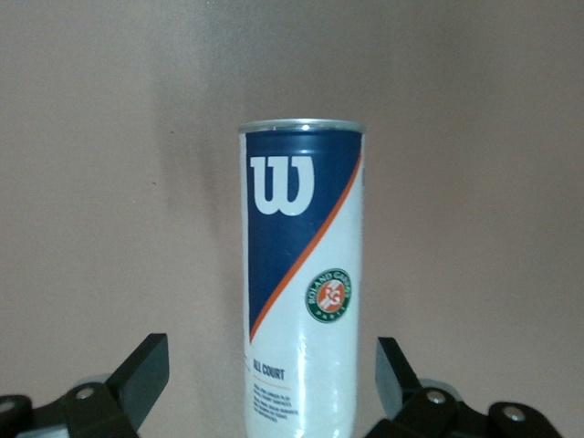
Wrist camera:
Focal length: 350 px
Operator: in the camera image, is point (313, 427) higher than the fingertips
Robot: no
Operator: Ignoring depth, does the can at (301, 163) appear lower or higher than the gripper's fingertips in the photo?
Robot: higher
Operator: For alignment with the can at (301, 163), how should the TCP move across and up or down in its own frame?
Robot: 1.4 centimetres to the right, then 9.0 centimetres up
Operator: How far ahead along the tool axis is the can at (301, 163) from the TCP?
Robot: approx. 2.2 centimetres
